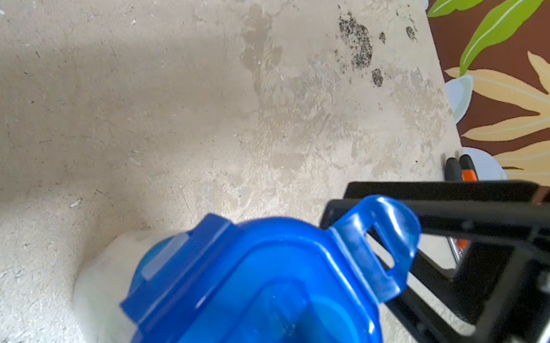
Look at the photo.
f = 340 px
What is the distance between the camera and the spot at pixel x=498, y=112? Tell me briefly. About 520 millimetres.
Next: the spot at pixel x=240, y=133 or the spot at pixel x=60, y=38, which is closer to the camera? Answer in a sentence. Pretty sure it's the spot at pixel x=60, y=38.
Along the optical axis, what's the offset from the spot at pixel x=135, y=119 to the spot at pixel x=340, y=148? Answer in a sentence. The spot at pixel x=340, y=148 is farther by 126 millimetres.
Is the separation between the spot at pixel x=503, y=43 and the camera under 680 millimetres? Yes
What's the depth to the spot at pixel x=44, y=37? Answer in a sentence. The spot at pixel x=44, y=37 sits about 189 millimetres away.
What distance separates the spot at pixel x=44, y=37 from the spot at pixel x=240, y=133? Tell me briefly. roughly 147 millimetres
